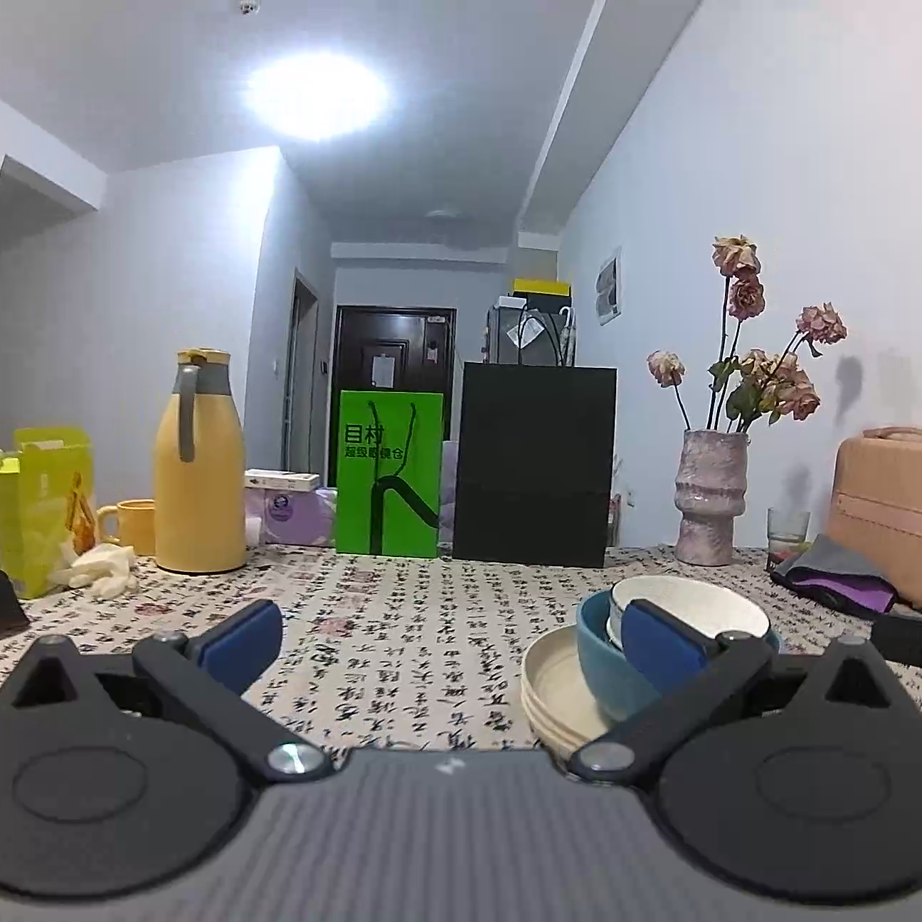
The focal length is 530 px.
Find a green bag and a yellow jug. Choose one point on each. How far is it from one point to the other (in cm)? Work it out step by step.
Green bag: pixel (390, 435), depth ≈ 89.9 cm
Yellow jug: pixel (200, 457), depth ≈ 68.5 cm
Gap in the image plane ≈ 25.0 cm
Depth gap = 89.9 - 68.5 = 21.4 cm
Straight-line distance = √(gap in the image plane² + depth gap²) = √(25.0² + 21.4²) = 32.9 cm
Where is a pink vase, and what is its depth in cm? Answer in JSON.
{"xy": [714, 460], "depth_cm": 87.9}
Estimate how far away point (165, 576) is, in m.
0.661
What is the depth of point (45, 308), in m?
2.795
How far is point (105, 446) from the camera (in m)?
2.925
